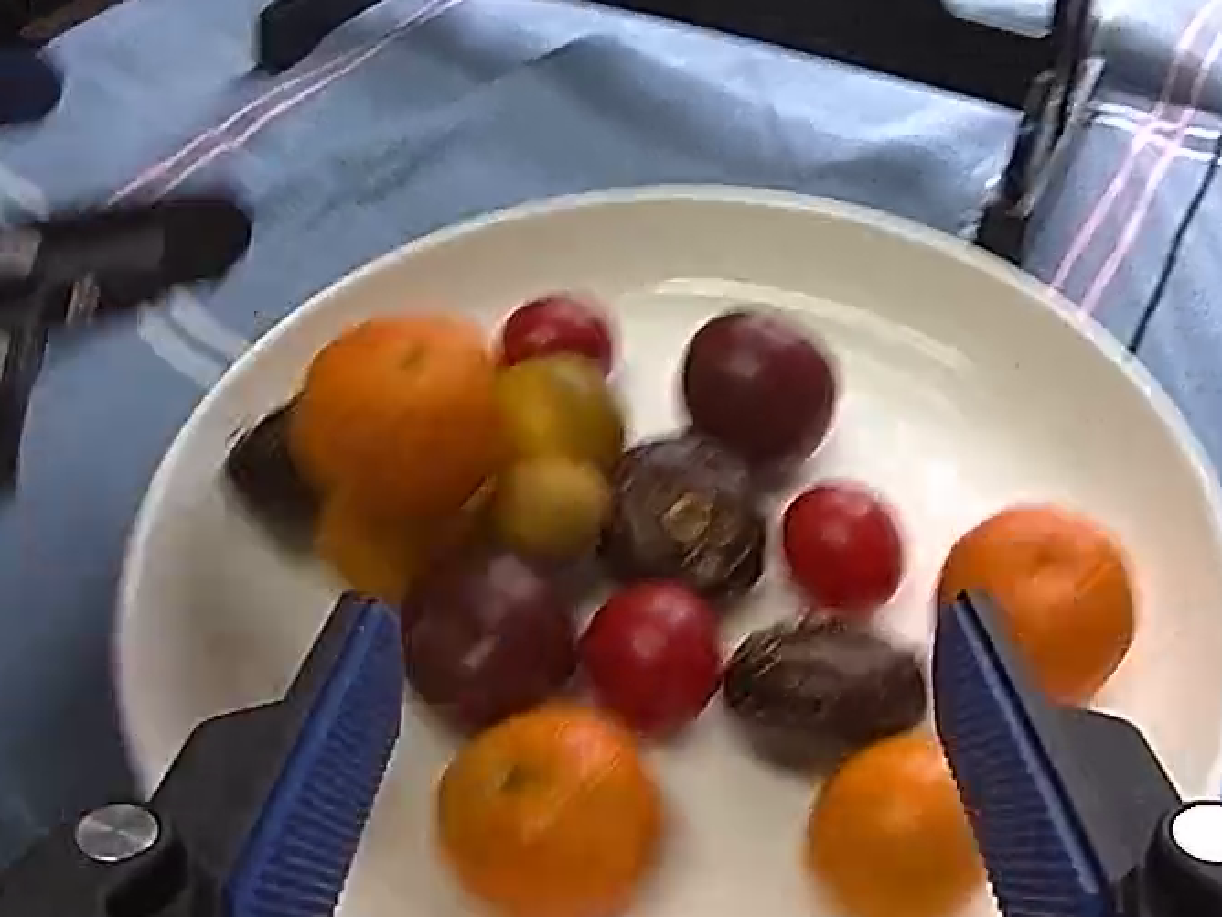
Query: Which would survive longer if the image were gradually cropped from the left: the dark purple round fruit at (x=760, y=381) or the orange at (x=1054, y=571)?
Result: The orange
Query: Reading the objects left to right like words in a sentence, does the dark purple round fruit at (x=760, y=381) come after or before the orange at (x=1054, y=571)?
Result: Before
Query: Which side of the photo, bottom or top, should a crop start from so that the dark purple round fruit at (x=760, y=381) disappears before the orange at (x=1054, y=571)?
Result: Top
